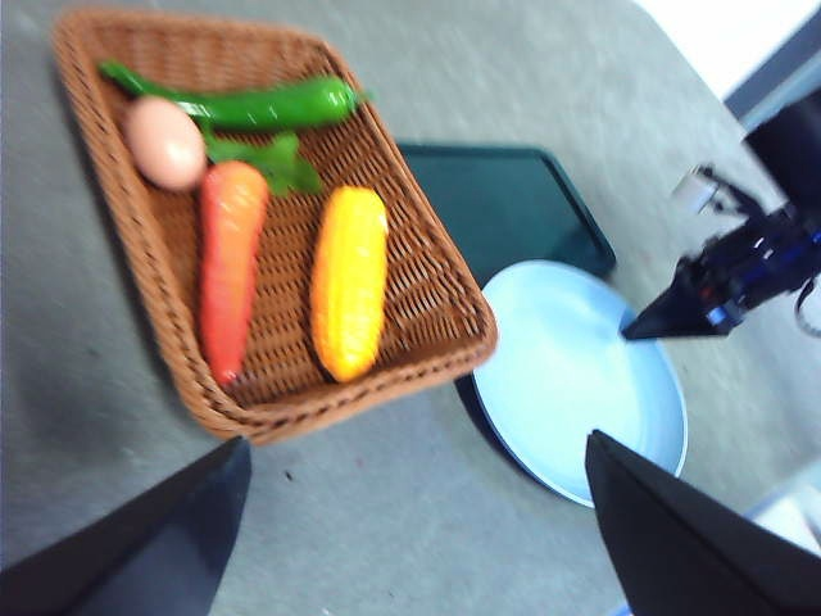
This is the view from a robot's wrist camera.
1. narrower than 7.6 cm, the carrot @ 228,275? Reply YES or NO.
YES.
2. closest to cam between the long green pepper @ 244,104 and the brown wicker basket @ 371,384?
The brown wicker basket.
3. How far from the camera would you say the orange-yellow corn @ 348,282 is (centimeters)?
34.8 cm.
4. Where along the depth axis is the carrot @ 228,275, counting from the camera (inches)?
13.0 in.
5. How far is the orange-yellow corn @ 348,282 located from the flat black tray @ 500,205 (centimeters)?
24.6 cm.
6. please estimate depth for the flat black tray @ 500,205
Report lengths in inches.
21.5 in.
